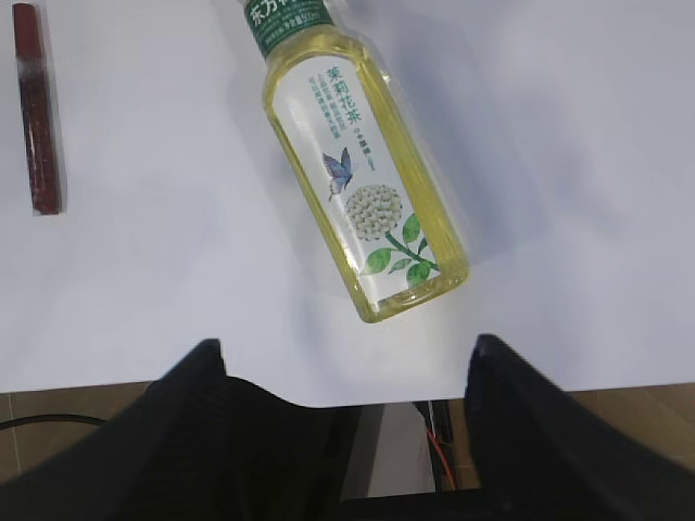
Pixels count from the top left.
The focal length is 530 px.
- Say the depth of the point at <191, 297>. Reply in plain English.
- The distance from the camera to the point at <191, 297> is 32.7 cm.
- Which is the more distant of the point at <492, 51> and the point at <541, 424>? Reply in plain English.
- Of the point at <492, 51> and the point at <541, 424>, the more remote from the camera is the point at <492, 51>.
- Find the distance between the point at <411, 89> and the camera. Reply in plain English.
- From the viewpoint of this photo, the point at <411, 89> is 30.1 cm away.
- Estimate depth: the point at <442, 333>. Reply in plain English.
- From where the picture was taken, the point at <442, 333> is about 30.5 cm away.
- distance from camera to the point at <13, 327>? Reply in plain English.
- The point at <13, 327> sits 34.8 cm from the camera.
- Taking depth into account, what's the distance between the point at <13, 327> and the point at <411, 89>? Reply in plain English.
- The actual distance between the point at <13, 327> and the point at <411, 89> is close to 29.3 cm.
